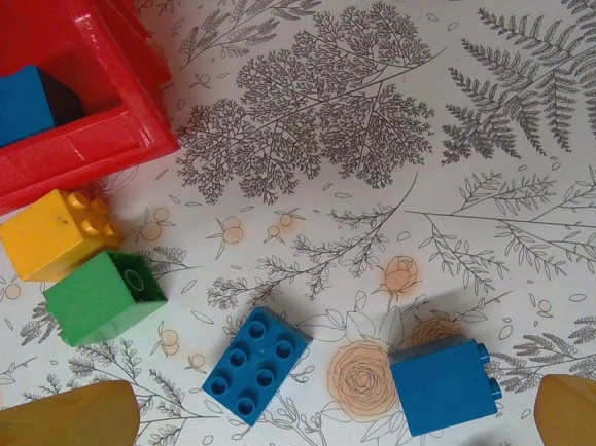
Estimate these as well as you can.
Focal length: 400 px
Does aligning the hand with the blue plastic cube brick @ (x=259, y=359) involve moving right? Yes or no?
no

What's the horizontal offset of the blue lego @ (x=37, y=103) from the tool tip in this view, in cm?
left 15.0cm

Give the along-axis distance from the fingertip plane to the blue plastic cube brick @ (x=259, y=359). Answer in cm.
8.3cm

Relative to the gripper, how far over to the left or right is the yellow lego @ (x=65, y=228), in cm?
left 13.2cm

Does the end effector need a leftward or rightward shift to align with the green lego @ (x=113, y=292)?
left

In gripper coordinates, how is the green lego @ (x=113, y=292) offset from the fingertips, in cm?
left 10.5cm, down 2.9cm and forward 9.5cm

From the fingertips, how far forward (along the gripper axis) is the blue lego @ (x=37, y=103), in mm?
145mm

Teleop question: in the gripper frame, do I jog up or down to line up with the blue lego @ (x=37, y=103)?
up

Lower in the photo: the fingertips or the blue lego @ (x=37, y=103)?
the fingertips

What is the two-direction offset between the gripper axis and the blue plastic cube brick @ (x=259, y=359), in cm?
left 3.5cm and down 5.9cm

